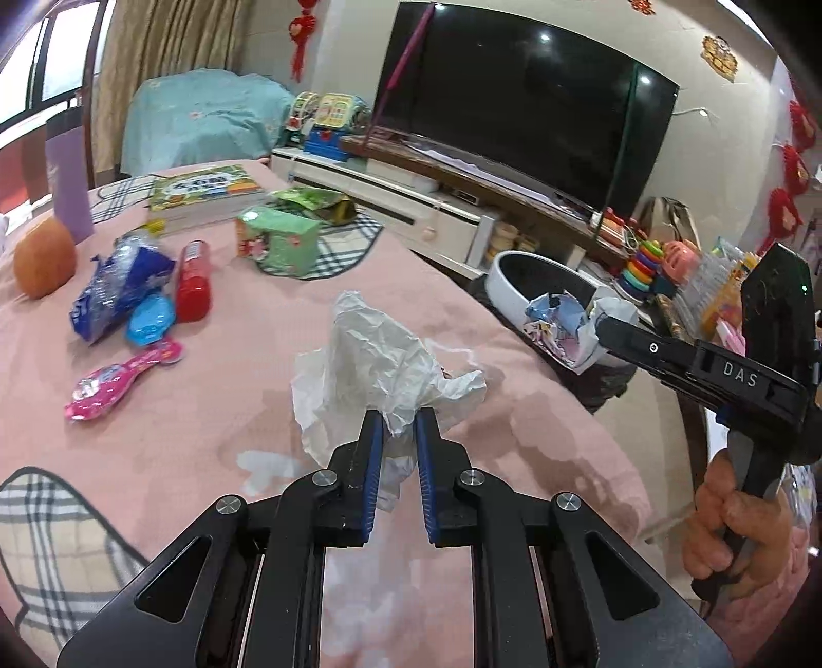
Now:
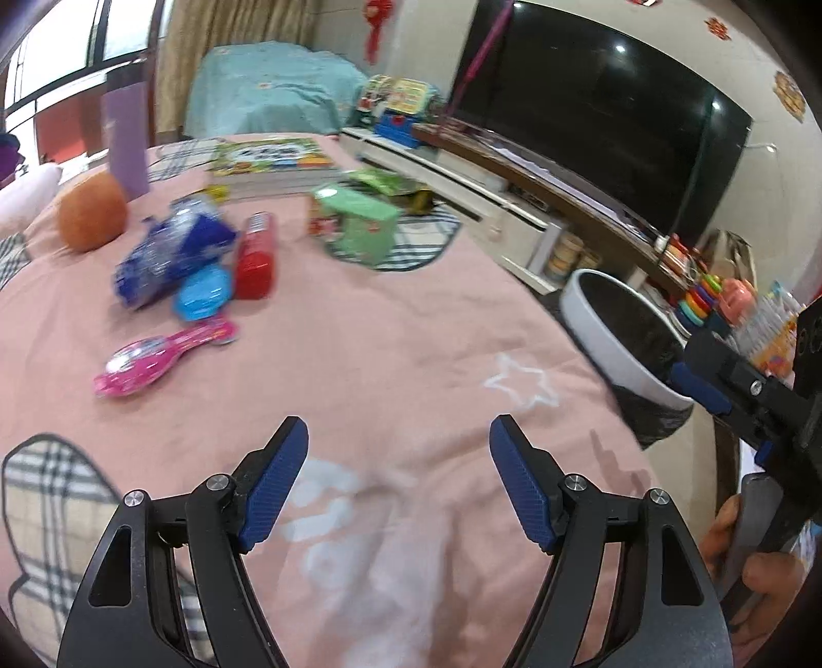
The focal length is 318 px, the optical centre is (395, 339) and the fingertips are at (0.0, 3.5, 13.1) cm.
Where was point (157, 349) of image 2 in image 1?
[115, 375]
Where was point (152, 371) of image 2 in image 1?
[113, 395]
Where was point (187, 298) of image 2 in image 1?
[137, 326]
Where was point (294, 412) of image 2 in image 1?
[240, 414]
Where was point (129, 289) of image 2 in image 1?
[84, 324]
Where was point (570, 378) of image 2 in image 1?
[499, 352]
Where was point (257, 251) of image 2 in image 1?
[193, 277]
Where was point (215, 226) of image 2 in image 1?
[155, 258]
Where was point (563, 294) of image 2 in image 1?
[488, 277]
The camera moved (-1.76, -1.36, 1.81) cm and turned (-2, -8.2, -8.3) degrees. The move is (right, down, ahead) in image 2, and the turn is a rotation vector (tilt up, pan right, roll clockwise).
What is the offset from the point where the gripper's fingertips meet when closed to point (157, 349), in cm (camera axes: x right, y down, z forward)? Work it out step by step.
Match in image 1: (115, 375)
Lens distortion: too large to triangulate
Depth ≈ 15.4 cm
Right of the camera ≈ -14.5 cm
Down from the camera ≈ 0.6 cm
From the fingertips = (right, down, depth) - fingertips = (-14.5, 0.6, 15.4) - (0.0, 3.5, 13.1) = (-14.5, -2.9, 2.3) cm
Would closing now pinch that exact spot? no
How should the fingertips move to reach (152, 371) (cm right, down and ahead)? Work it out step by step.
Match in image 1: (113, 395)
Lens distortion: too large to triangulate
Depth ≈ 14.6 cm
Right of the camera ≈ -14.3 cm
Down from the camera ≈ 1.9 cm
From the fingertips = (right, down, depth) - fingertips = (-14.3, 1.9, 14.6) - (0.0, 3.5, 13.1) = (-14.3, -1.6, 1.5) cm
Would closing now pinch that exact spot? no
